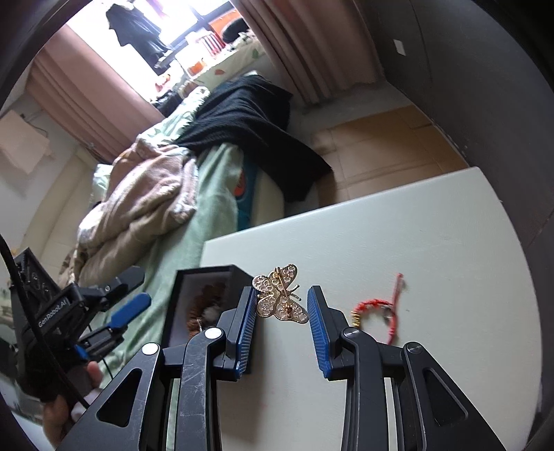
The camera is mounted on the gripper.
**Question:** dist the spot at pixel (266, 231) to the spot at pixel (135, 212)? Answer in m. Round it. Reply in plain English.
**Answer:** The distance from the spot at pixel (266, 231) to the spot at pixel (135, 212) is 0.36 m.

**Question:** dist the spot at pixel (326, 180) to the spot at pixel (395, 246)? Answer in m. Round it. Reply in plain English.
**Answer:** The distance from the spot at pixel (326, 180) to the spot at pixel (395, 246) is 0.76 m.

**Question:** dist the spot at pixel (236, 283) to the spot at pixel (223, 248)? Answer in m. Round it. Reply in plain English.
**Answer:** The distance from the spot at pixel (236, 283) to the spot at pixel (223, 248) is 0.12 m.

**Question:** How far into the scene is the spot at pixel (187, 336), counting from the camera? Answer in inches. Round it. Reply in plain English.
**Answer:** The range from the camera to the spot at pixel (187, 336) is 10 in.

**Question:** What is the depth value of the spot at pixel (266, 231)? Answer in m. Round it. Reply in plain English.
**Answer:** Along the camera's viewing axis, the spot at pixel (266, 231) is 0.30 m out.

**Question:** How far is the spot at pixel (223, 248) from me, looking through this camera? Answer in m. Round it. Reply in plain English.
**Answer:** The z-distance from the camera to the spot at pixel (223, 248) is 0.33 m.

